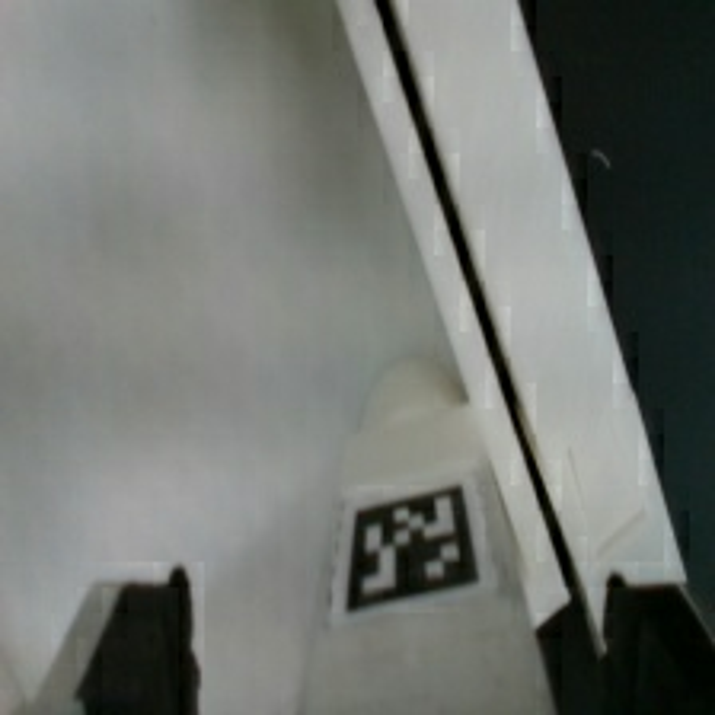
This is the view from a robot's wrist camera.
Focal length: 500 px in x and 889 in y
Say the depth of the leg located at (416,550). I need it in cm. 8.4cm or so.
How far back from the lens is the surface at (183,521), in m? About 0.150m.
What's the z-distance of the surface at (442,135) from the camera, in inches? Roughly 4.1in.
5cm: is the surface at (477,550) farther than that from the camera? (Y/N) Y
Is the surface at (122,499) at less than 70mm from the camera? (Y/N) N
